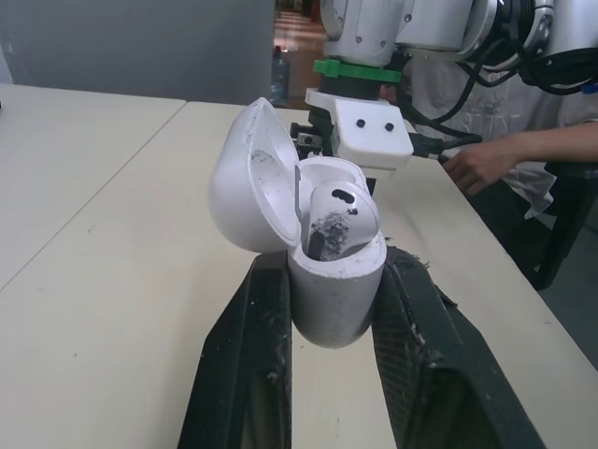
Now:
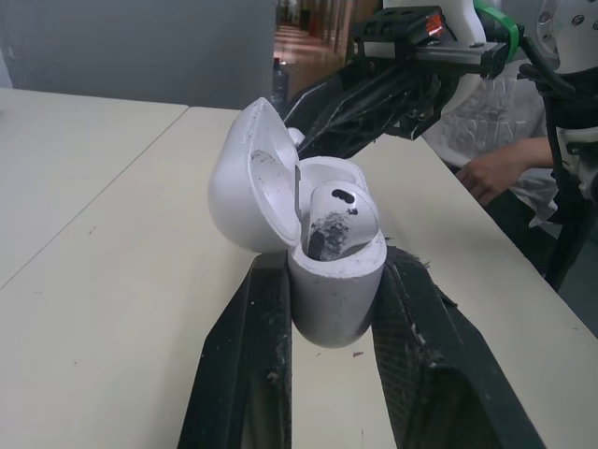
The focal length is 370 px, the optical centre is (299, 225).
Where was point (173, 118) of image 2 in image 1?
[171, 113]
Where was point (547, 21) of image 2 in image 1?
moved
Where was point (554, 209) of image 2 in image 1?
[550, 200]
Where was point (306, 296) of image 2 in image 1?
on the gripper
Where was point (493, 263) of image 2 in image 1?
[479, 255]
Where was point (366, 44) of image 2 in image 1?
moved
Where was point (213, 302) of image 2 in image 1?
[208, 293]
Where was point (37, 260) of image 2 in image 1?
[41, 254]
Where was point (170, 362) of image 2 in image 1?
[167, 349]
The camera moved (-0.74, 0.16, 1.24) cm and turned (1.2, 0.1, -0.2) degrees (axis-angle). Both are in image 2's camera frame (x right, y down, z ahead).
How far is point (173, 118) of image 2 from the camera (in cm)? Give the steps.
In image 1: (171, 113)
Lens distortion: small
Corrected for the turn = (171, 113) rotated by (-1.2, -0.1, 0.2) degrees = (171, 121)
Shift in y = 121 − 118 = 3 px, too small to triangulate
Depth ≈ 60.8 cm
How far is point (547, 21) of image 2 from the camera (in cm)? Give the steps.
In image 1: it moved, so can't triangulate
Depth ≈ 21.4 cm
